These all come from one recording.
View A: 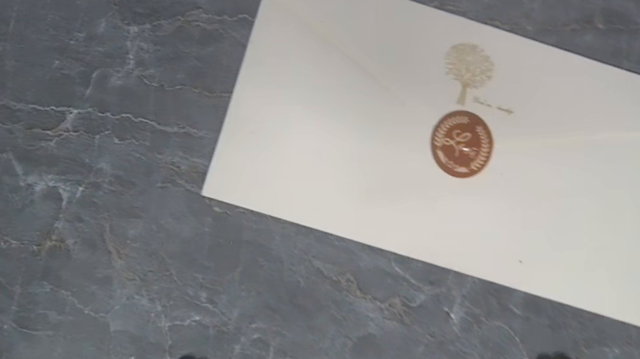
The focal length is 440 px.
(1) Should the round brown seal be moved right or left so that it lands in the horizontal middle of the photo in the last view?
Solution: Left.
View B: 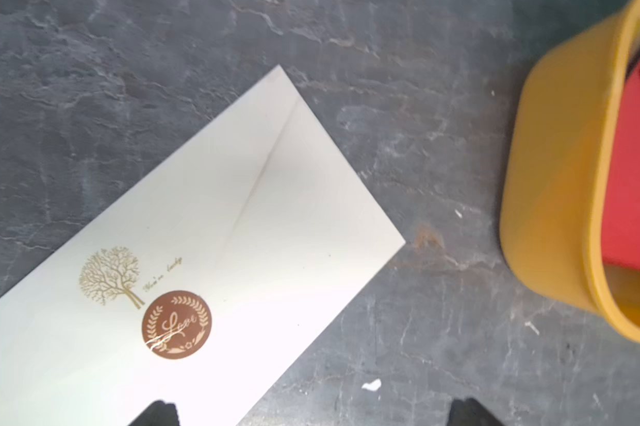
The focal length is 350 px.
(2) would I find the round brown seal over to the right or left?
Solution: Left.
